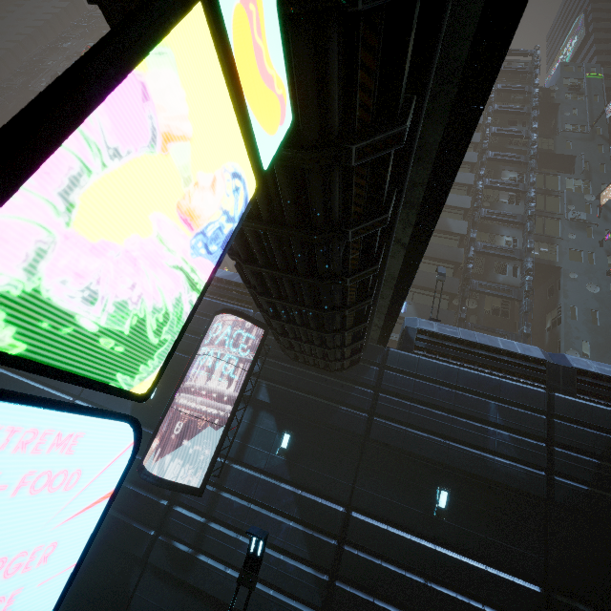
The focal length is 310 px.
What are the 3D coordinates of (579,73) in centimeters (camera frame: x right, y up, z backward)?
(3459, 2918, -3850)

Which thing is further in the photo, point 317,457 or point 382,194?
point 317,457

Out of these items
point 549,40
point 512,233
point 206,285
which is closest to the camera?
point 206,285

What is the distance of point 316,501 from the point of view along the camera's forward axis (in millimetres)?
10453

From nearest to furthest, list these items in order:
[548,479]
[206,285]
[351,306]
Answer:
[206,285], [351,306], [548,479]

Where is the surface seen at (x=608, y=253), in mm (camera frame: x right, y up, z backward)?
(26991, 4633, -27203)

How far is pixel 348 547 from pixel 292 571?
75.7 inches

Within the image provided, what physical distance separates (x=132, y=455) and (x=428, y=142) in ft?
17.9

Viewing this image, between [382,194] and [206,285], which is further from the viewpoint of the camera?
[382,194]

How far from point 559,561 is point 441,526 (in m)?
3.43

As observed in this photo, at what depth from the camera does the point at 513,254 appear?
1038 inches

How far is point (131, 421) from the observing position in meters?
1.14

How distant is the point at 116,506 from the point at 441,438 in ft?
39.2

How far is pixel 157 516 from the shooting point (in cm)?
1073

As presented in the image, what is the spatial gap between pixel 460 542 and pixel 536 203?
29.5 meters

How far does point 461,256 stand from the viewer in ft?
82.5

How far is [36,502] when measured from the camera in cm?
86

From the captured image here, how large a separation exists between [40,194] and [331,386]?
12.1 meters

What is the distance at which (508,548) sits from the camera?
31.4ft

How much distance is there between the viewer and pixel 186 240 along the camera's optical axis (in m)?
1.20

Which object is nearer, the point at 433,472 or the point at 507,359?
the point at 433,472

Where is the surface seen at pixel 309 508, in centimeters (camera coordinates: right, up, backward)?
(15, -690, -1039)

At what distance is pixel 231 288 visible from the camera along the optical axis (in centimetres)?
1520
